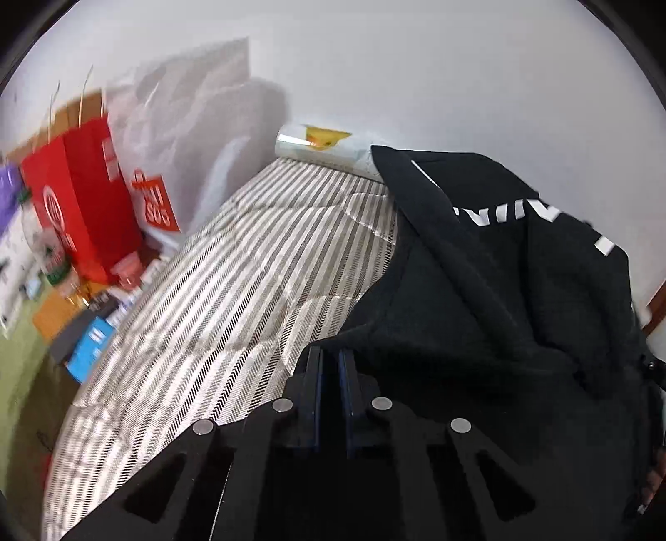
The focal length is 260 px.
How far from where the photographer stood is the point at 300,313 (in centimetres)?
15.5

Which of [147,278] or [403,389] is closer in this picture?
[403,389]

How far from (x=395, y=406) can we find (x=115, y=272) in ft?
1.406

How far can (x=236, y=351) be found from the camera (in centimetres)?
13.1

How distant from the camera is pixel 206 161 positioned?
265 mm

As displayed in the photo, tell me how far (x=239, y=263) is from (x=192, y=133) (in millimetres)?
200

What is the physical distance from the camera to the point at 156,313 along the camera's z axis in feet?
0.443

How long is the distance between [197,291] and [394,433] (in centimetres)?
14.3

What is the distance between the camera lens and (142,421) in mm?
92

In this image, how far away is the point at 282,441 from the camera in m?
0.064

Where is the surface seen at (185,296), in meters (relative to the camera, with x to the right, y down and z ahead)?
(-0.094, 0.005, 0.148)

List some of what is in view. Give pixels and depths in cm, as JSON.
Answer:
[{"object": "striped quilted bed", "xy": [233, 291], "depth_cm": 15.7}]

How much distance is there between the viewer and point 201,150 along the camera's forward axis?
25.2cm

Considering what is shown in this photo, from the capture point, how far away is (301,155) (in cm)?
28.6

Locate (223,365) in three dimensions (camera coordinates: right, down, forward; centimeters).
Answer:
(-5.6, 4.1, 12.4)

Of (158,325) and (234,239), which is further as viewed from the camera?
(234,239)

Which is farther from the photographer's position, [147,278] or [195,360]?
[147,278]

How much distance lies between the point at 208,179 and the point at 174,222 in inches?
2.91
